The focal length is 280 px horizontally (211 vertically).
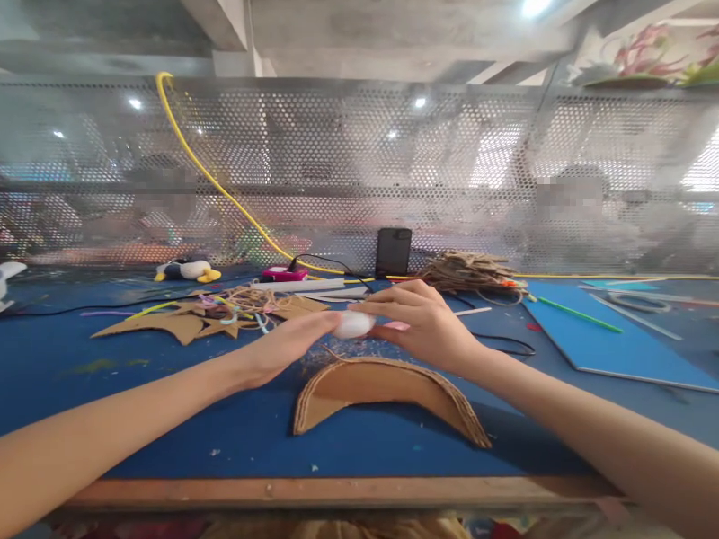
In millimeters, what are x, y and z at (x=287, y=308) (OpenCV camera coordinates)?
(-131, 94, 494)

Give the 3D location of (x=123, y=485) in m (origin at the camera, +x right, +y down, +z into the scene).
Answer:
(-0.180, 0.219, 0.175)

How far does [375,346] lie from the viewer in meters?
0.40

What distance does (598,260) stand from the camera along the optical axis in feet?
3.19

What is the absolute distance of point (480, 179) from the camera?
67.8 centimetres

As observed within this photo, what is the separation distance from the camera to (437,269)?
0.67 metres

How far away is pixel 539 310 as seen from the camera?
56.9cm

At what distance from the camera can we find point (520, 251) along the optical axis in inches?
34.90

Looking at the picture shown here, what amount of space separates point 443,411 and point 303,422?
14.1 centimetres

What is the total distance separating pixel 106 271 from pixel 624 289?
126.0cm

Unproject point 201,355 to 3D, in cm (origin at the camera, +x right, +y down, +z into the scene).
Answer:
(-21.5, 15.5, 34.8)

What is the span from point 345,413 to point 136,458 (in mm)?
185

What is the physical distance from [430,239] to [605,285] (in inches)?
17.78

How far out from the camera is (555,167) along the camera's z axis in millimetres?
673

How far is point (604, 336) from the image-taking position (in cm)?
48.2

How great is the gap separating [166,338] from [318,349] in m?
0.23

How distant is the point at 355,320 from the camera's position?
285 mm

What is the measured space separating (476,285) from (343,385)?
422 mm
